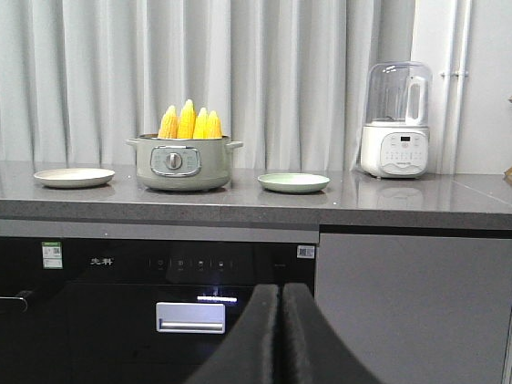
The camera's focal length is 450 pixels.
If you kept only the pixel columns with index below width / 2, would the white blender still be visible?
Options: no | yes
no
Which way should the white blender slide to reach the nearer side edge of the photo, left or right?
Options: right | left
right
